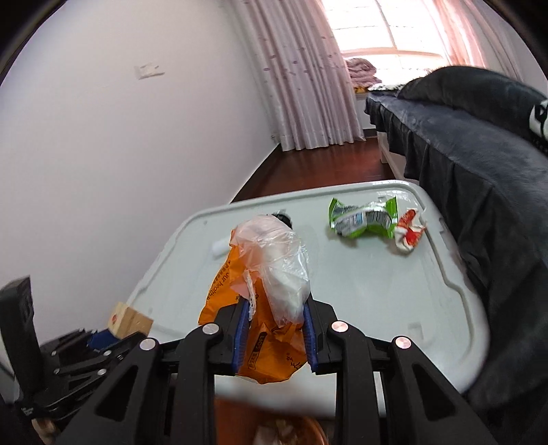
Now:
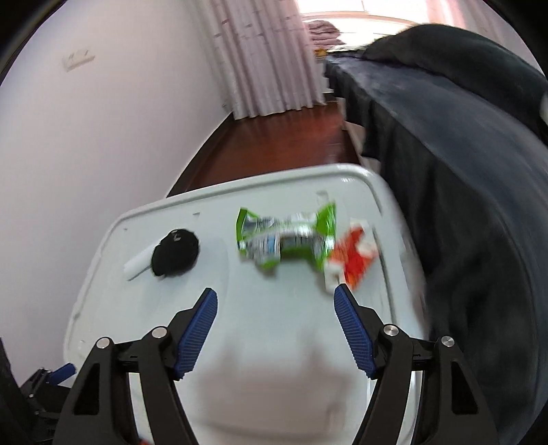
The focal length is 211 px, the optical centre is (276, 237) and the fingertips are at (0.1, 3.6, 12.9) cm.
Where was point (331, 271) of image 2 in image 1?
[398, 234]
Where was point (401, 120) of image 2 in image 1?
[433, 144]
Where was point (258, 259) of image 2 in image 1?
[347, 232]
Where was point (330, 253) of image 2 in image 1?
[397, 224]
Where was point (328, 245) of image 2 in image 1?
[394, 222]
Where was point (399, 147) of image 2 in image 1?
[433, 164]
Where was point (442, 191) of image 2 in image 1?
[461, 185]
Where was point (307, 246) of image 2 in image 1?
[379, 222]
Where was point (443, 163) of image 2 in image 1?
[459, 167]
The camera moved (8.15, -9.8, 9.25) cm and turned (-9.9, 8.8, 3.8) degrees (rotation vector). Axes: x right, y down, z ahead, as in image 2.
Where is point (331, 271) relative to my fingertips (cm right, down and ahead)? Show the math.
Same point in image 1: (398, 234)
Lens distortion: large, but it mostly cancels out here
With the camera's turn undone = (398, 234) rotated by (9.9, -8.8, -3.8) degrees = (358, 192)
Shift in y = 192 - 271 = -79 px
Pixels from centre = 192 - 237 = -45 px
Depth = (focal length × move down - pixels from centre × move ahead) / shift = (211 × (-9.8) - (-45) × 9.25) / (-79) = (-2067.8 - (-416.25)) / (-79) = -1651.55 / (-79) = 20.9 cm
Right of the camera = (x - centre x) × depth / focal length = (331 - 276) × 20.9 / 211 = 5.4 cm
Down from the camera = (y - centre y) × depth / focal length = (271 - 237) × 20.9 / 211 = 3.4 cm
Offset = (right, down, depth) - fingertips = (5.4, 3.4, 20.9) - (0.1, 3.6, 12.9) = (5.3, -0.2, 8.0) cm
Between the fingers? no
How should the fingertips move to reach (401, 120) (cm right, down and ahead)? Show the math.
Same point in image 1: (433, 144)
Lens distortion: too large to triangulate
Estimated depth ≈ 21.3 cm
Right of the camera ≈ 16.7 cm
Down from the camera ≈ -15.7 cm
Offset = (right, down, depth) - fingertips = (16.7, -15.7, 21.3) - (0.1, 3.6, 12.9) = (16.6, -19.3, 8.4) cm
Between the fingers? no
